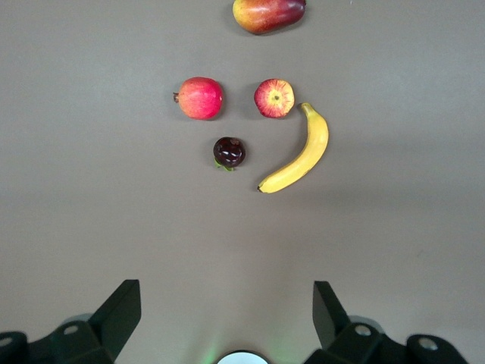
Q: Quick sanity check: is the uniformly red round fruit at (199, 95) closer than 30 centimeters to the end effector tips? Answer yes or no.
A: No
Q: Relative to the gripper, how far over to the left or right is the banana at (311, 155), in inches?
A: 5.3 inches to the right
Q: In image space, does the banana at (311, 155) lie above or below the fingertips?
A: Above
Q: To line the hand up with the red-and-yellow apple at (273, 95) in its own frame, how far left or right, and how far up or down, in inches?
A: 2.3 inches to the right; 7.3 inches up
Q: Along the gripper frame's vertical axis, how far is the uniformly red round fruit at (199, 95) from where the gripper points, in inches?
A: 7.3 inches up
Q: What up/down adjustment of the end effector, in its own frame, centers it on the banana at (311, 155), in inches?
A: 3.3 inches up
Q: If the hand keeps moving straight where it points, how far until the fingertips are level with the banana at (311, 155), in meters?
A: About 0.399 meters
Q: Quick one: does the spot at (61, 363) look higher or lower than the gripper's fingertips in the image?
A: Lower
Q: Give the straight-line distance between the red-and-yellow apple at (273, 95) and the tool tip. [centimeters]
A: About 40.8 centimeters
